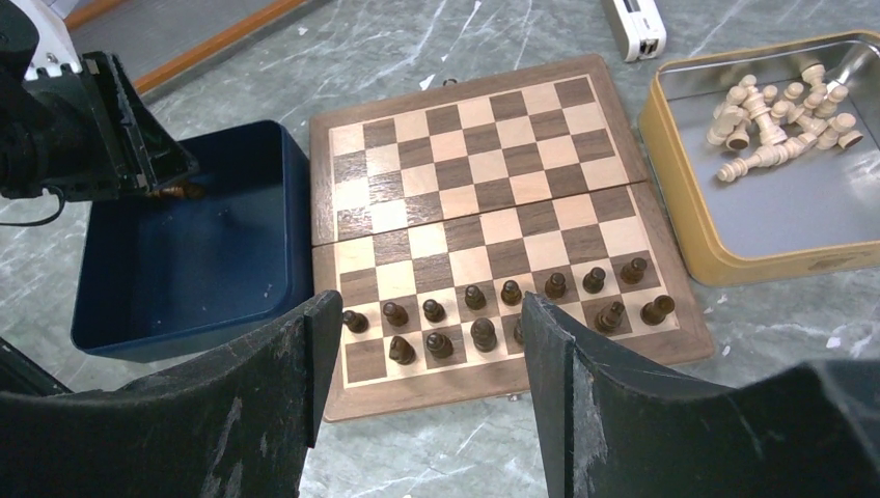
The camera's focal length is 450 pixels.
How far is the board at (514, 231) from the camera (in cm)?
36.9
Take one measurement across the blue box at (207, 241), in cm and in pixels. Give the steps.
True span ≈ 19.3 cm
Edge pixels: (81, 271), (309, 217)
Span in the image = √((309 − 81)² + (271 − 217)²) = 234 px
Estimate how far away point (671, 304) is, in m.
0.30
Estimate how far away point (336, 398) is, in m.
0.34
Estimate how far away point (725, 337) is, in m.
0.34
